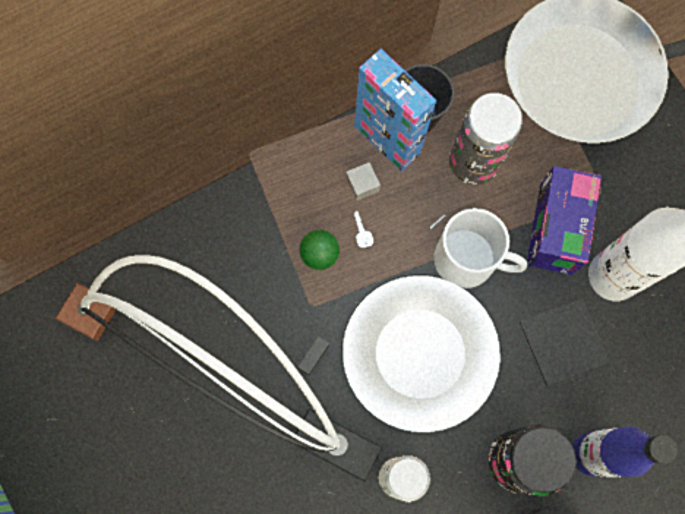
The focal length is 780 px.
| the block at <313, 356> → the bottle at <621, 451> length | 41.3 cm |
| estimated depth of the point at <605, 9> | 120.2 cm |
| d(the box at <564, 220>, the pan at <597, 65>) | 29.3 cm |
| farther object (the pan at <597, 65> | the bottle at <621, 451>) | The pan |
